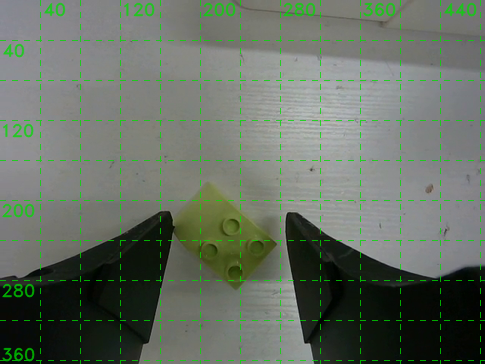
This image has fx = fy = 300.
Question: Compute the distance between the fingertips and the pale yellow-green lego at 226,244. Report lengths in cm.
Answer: Roughly 1.3 cm

